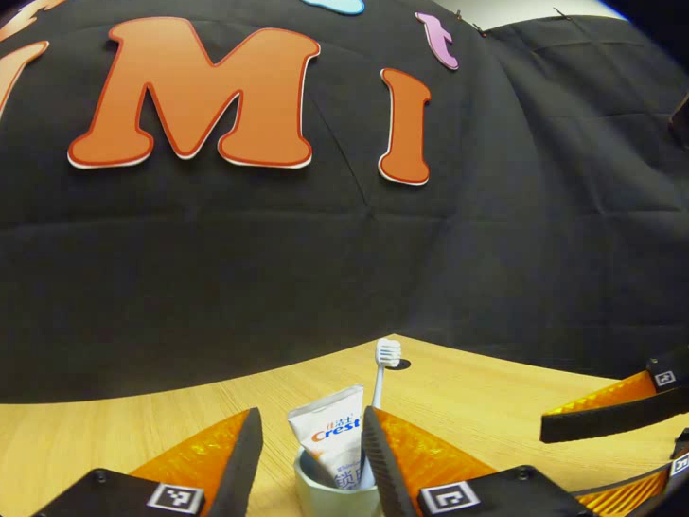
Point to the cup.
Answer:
[336,507]

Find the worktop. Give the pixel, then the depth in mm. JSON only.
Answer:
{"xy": [83, 445], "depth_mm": 206}

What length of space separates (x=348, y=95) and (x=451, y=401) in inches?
24.98

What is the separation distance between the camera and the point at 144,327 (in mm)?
361

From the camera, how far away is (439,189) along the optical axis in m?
0.710

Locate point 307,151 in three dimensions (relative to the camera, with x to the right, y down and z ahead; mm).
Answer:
(-60, -208, 487)

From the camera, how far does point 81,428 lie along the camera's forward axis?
236 mm

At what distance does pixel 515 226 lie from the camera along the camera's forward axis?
26.76 inches

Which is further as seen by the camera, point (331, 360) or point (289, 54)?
point (331, 360)

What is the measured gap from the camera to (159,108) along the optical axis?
32.5 cm

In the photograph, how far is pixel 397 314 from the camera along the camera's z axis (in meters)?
0.682

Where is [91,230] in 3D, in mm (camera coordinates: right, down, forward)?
(-334, -52, 299)

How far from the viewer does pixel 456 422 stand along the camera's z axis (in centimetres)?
32.8

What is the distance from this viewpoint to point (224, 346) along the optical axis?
1.472 feet

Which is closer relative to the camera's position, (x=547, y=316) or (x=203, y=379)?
(x=203, y=379)

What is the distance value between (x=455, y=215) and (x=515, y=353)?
17.31 inches

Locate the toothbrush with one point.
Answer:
[388, 352]

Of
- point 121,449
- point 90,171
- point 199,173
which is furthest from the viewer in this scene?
point 199,173

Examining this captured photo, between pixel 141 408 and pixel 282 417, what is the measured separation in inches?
8.82

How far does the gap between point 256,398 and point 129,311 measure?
0.252 m
